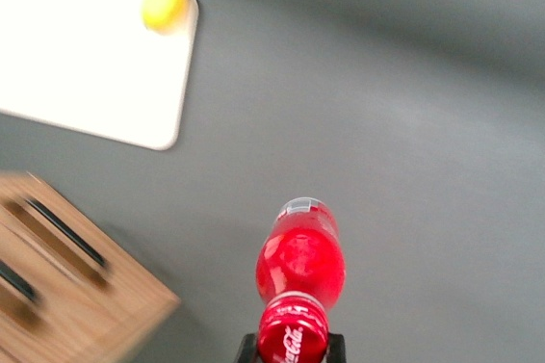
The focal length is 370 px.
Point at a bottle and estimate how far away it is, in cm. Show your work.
Pixel: (300, 263)
Edge pixels: (257, 286), (343, 286)
Span in the image = 343 - 257 = 86 px
Real span ≈ 4.6 cm
Distance = focal length · real span / span in the image = 370 · 4.6 / 86 = 19.8 cm
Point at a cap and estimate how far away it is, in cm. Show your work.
Pixel: (294, 327)
Edge pixels: (258, 333), (327, 333)
Span in the image = 327 - 258 = 69 px
Real span ≈ 2.6 cm
Distance = focal length · real span / span in the image = 370 · 2.6 / 69 = 13.9 cm
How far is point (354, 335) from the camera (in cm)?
63.9
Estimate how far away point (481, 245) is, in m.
0.595
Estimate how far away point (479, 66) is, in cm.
55.2
